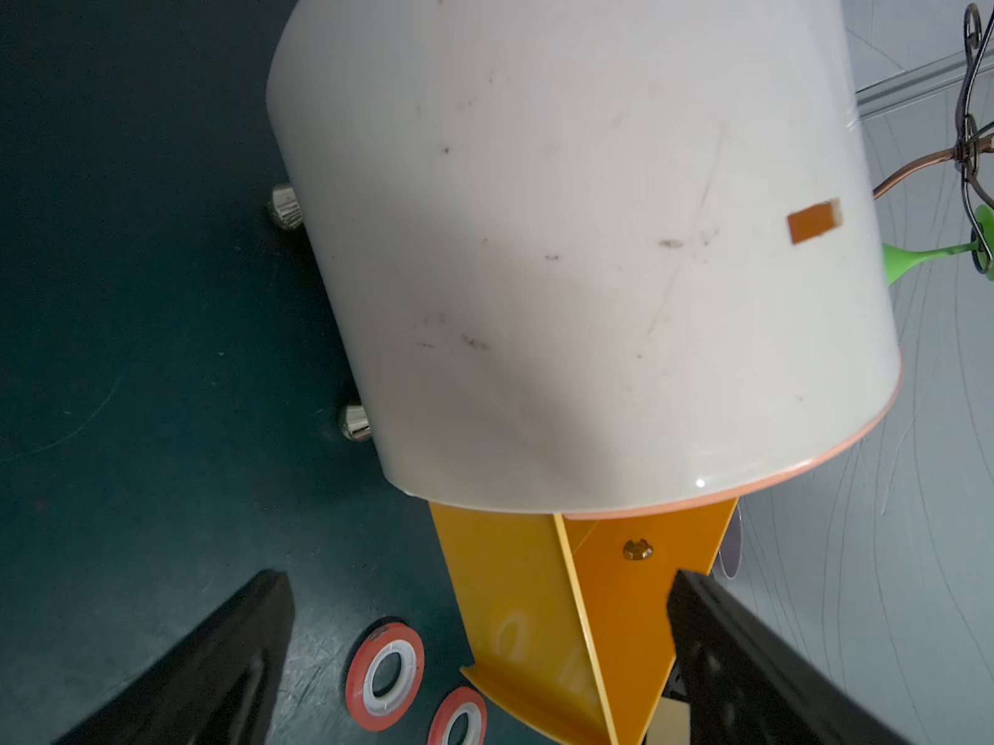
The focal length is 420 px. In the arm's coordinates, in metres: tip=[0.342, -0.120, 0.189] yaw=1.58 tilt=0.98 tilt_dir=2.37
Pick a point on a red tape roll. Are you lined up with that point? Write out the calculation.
Red tape roll: pixel (374, 712)
Spot straight below the gripper: (239, 508)
Offset right in the picture ≈ 0.085 m
Offset up in the picture ≈ -0.124 m
Picture right, in the arm's axes = (cos(yaw), sin(yaw)) = (cos(1.58), sin(1.58)) = (-0.009, 1.000)
Picture up, in the arm's axes = (-sin(yaw), cos(yaw)) = (-1.000, -0.009)
Move = offset right · picture right + offset up · picture up = 0.085 · (-0.009, 1.000) + (-0.124) · (-1.000, -0.009) = (0.123, 0.086) m
Goal = tip + move = (0.342, -0.120) + (0.123, 0.086) = (0.465, -0.034) m
Length of the move = √(0.123² + 0.086²) = 0.150 m
Lined up (within 0.02 m)? 0.150 ≥ 0.02, so no
